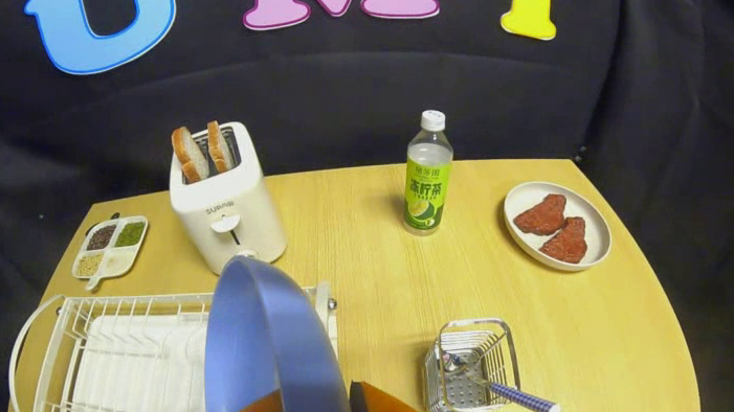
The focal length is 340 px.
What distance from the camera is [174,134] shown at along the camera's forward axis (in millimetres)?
398

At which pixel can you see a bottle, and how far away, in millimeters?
(428, 175), 441 millimeters

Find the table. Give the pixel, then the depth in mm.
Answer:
(595,352), 343 mm

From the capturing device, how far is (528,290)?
0.433m

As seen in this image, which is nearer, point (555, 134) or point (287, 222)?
point (287, 222)

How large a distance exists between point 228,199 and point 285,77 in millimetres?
334

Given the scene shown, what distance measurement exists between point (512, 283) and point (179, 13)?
72.3cm

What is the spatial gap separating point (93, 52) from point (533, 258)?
0.856m

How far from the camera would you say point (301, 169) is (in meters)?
0.729

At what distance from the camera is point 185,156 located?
39.3 cm

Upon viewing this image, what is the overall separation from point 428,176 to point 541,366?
1.029 ft

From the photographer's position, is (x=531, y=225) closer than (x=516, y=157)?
Yes

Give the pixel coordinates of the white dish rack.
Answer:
(113, 373)

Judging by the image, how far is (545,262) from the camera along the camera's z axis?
45.5 centimetres

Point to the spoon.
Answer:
[511,396]

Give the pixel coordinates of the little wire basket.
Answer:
(469, 368)

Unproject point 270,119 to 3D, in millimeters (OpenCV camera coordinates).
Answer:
(-181, -197, 631)

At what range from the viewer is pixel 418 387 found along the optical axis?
332 millimetres

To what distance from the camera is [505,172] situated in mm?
654

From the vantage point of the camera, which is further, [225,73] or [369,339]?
[225,73]

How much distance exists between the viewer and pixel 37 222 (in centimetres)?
58.9

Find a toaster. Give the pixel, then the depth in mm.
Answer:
(226, 201), 373 mm

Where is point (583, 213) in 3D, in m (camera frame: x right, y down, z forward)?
(0.395, 0.001, 0.536)
